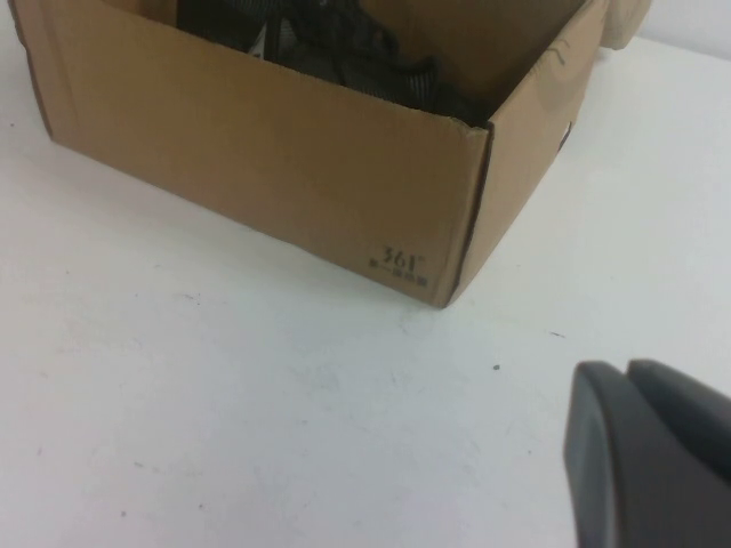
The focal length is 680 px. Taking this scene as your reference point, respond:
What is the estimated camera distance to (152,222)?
0.439m

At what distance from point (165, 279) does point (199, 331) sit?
46 mm

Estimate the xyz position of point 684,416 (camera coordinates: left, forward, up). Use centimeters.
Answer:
(-4.1, 8.7, -1.7)

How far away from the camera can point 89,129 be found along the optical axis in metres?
0.473

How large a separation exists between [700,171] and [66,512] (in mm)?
524

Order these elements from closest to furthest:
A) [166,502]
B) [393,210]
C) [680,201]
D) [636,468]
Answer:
[636,468] → [166,502] → [393,210] → [680,201]

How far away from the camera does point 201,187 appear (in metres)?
0.461

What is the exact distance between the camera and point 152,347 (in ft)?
1.200

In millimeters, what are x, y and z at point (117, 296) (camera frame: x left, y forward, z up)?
(134, 388, -8)

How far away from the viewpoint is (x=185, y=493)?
0.309 metres

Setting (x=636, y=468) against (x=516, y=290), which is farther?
(x=516, y=290)

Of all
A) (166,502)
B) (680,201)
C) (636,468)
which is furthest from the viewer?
(680,201)

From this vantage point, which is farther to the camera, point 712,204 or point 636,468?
point 712,204

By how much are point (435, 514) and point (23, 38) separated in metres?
0.399

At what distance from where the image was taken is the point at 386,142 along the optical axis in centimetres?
37.3

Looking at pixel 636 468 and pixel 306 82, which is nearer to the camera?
pixel 636 468

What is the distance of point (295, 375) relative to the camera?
36.5 centimetres

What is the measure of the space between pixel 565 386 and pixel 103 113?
13.42 inches

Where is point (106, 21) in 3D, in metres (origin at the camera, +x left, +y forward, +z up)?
(0.147, 0.410, 0.154)

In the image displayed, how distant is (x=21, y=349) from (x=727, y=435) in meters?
0.347

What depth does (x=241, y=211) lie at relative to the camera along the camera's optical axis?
0.461 m

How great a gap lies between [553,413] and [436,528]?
0.098 metres

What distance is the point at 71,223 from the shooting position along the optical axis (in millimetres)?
430
